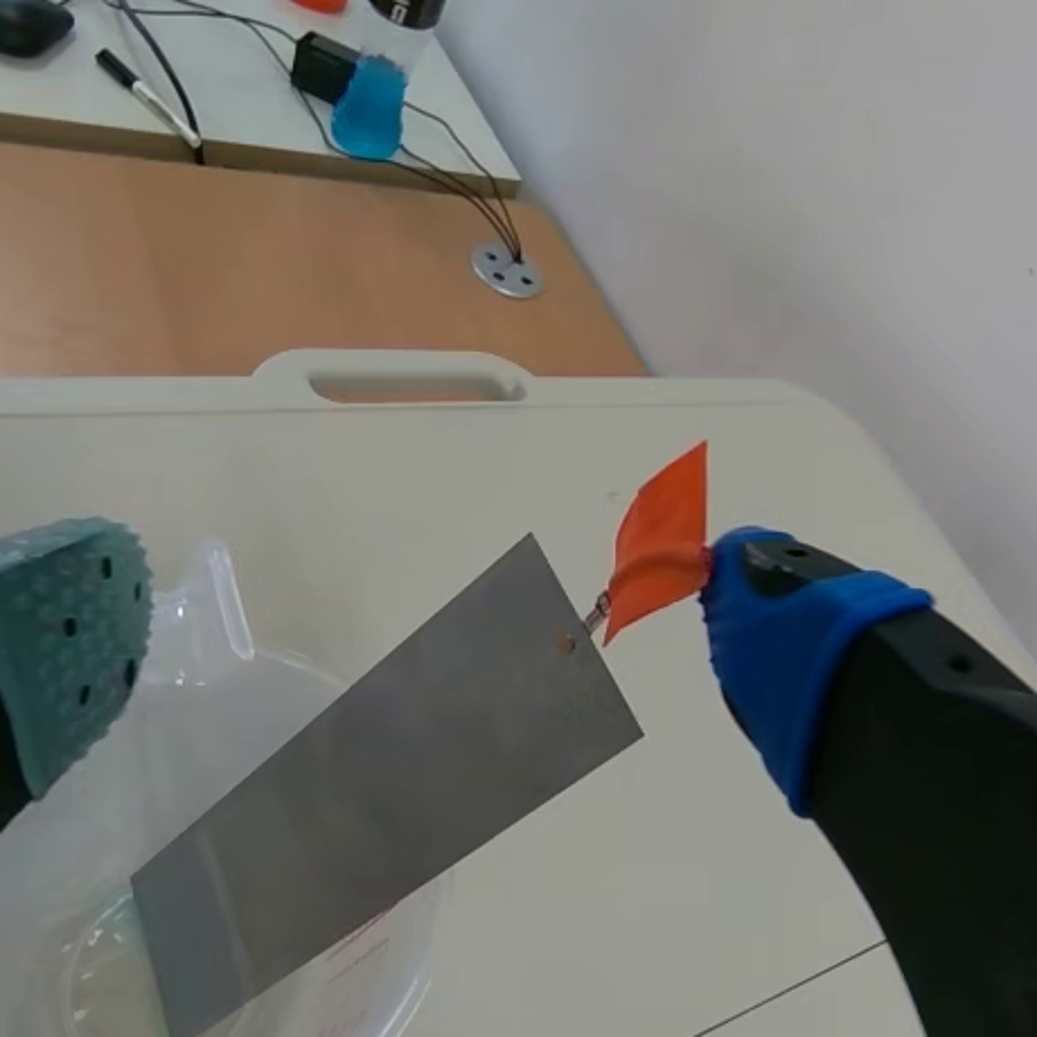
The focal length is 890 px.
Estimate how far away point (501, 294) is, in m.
0.834
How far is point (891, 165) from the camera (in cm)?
61.0
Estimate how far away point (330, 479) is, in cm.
33.7
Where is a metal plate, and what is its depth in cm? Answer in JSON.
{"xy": [497, 704], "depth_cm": 17.1}
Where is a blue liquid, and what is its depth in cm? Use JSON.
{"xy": [370, 107], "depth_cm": 83.4}
